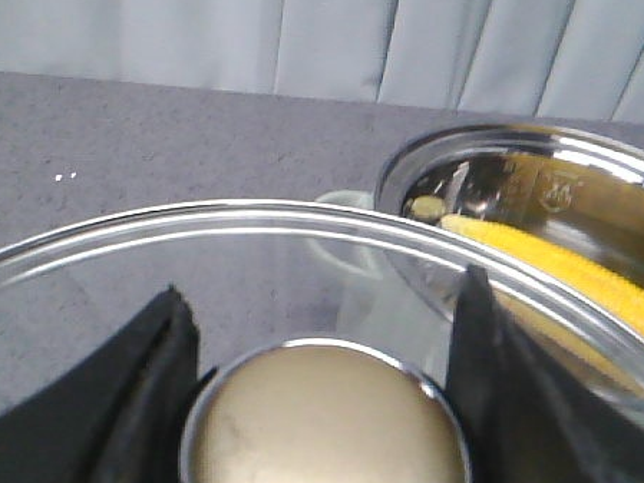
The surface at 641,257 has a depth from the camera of 46.8 centimeters.
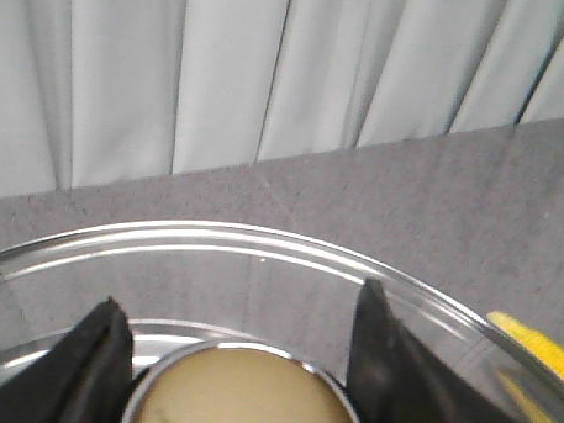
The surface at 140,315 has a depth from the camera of 21.6 centimeters.
